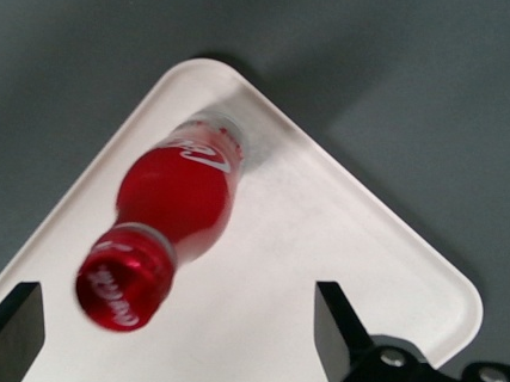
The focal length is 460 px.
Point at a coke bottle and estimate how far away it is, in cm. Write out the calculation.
Pixel: (177, 191)
Opposite edges: (120, 185), (201, 254)
Apparent size = sqrt((201 - 120)**2 + (254 - 185)**2) = 106 px
Physical size ~ 4.6 cm
Depth = focal length * physical size / apparent size = 460 * 4.6 / 106 = 20.0 cm
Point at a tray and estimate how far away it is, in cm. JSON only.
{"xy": [225, 350], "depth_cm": 33.5}
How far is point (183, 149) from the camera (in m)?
0.21
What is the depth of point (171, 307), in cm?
33.5
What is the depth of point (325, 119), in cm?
29.6
